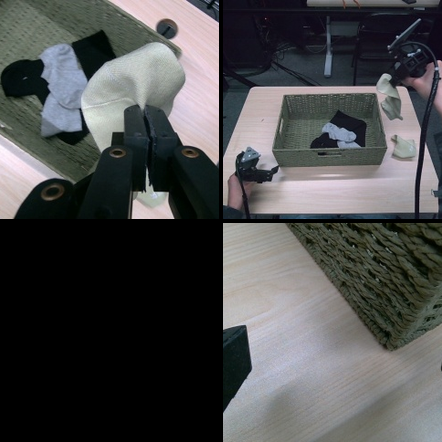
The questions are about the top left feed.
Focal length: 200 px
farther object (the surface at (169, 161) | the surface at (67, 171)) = the surface at (67, 171)
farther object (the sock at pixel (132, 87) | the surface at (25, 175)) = the surface at (25, 175)
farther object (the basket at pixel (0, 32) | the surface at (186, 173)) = the basket at pixel (0, 32)
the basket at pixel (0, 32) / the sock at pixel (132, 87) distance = 0.41 metres
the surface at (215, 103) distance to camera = 0.40 metres
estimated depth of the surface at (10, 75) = 0.41 metres
